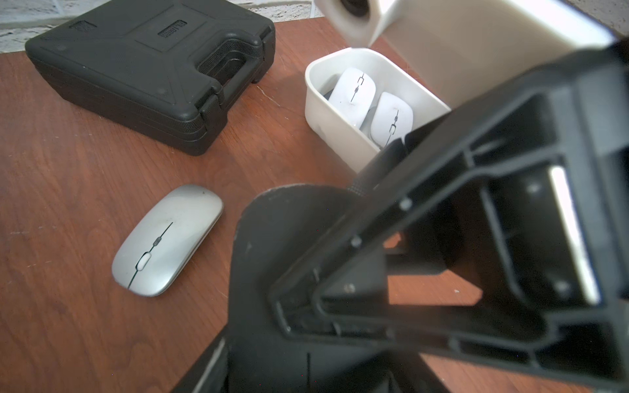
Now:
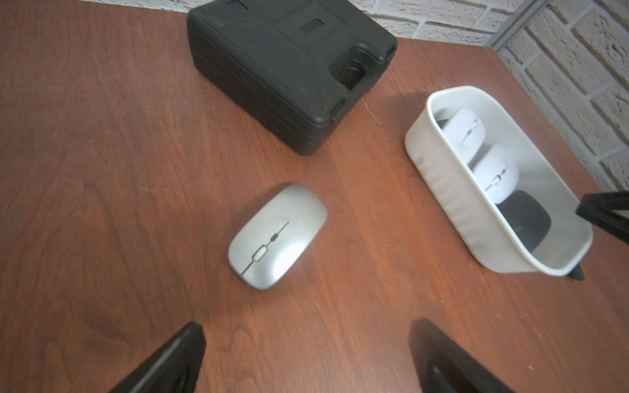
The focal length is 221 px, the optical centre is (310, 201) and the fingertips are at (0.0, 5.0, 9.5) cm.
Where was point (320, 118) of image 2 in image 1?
[186, 113]
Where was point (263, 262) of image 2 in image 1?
[148, 269]
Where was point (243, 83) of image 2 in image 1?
[106, 100]
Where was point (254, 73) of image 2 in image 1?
[108, 87]
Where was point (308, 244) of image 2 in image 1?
[202, 238]
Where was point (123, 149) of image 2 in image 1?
out of view
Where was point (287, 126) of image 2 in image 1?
[163, 131]
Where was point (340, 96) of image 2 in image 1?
[207, 87]
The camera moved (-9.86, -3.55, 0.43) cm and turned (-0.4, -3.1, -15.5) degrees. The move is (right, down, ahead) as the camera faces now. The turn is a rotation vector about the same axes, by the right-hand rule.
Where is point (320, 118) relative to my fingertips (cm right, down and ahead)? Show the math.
In image 1: (186, 113)
Lens distortion: small
Corrected for the turn = (186, 113) rotated by (0.4, 3.1, 15.5) degrees = (228, 86)
Disparity in x = 228 − 320 = -92 px
Pixels from centre = 228 − 310 = -82 px
Depth = (focal length × move right − pixels from centre × move ahead) ÷ disparity = (221 × (-9.86) − (-82) × 0.43) ÷ (-92) = (-2179.06 − (-35.26)) ÷ (-92) = -2143.8 ÷ (-92) = 23.3 cm
Right of the camera ≈ 1.1 cm
Down from the camera ≈ -8.3 cm
From the fingertips = (right, down, depth) − fingertips = (1.1, -8.3, 23.3) − (0.0, 5.0, 9.5) = (1.1, -13.3, 13.8) cm
Is that point where the fingertips would close? no
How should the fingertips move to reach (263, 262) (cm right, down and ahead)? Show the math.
In image 1: (148, 269)
Lens distortion: small
Corrected for the turn = (148, 269) rotated by (0.4, 3.1, 15.5) degrees = (154, 222)
Disparity in x = 154 − 263 = -109 px
Pixels from centre = 154 − 310 = -156 px
Depth = (focal length × move right − pixels from centre × move ahead) ÷ disparity = (221 × (-9.86) − (-156) × 0.43) ÷ (-109) = (-2179.06 − (-67.08)) ÷ (-109) = -2111.98 ÷ (-109) = 19.4 cm
Right of the camera ≈ -4.1 cm
Down from the camera ≈ 5.0 cm
From the fingertips = (right, down, depth) − fingertips = (-4.1, 5.0, 19.4) − (0.0, 5.0, 9.5) = (-4.1, 0.0, 9.9) cm
Is that point where the fingertips would close? no
